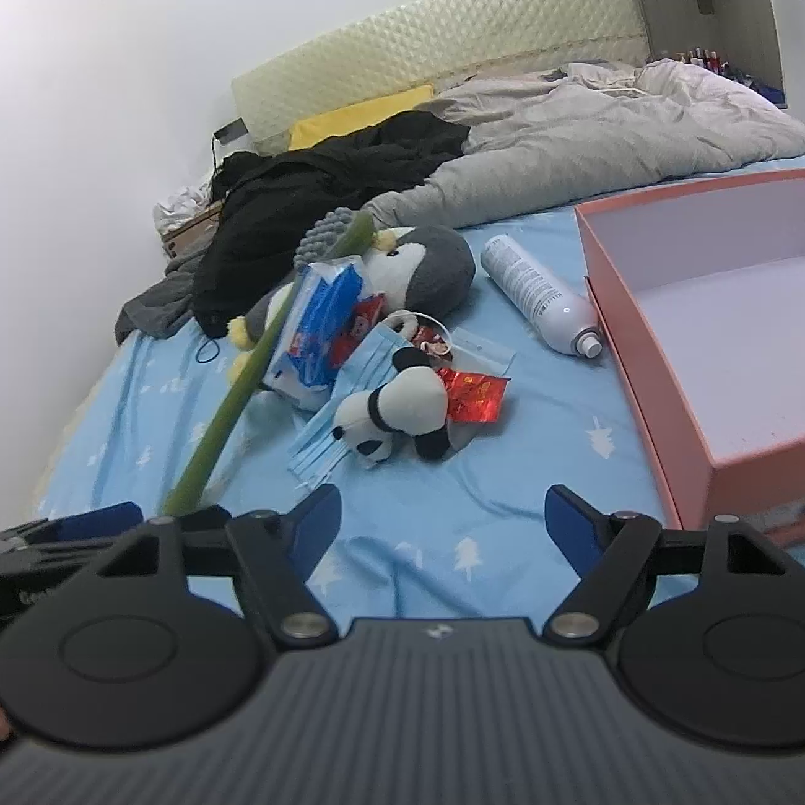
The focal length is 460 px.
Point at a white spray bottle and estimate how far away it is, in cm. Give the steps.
Pixel: (539, 291)
Opposite edges: (523, 316), (565, 281)
Span in the image = √((565 − 523)² + (316 − 281)²) = 55 px
Actual span ≈ 5.7 cm
Depth = focal length × actual span ÷ span in the image = 460 × 5.7 ÷ 55 = 47.7 cm
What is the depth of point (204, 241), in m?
1.13
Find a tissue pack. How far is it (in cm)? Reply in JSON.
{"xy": [323, 328], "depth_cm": 44.0}
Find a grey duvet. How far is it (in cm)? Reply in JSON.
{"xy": [588, 129], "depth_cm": 65.7}
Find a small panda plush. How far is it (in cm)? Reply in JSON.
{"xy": [399, 412], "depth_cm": 37.9}
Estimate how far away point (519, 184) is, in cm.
66.1
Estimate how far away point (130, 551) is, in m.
0.07
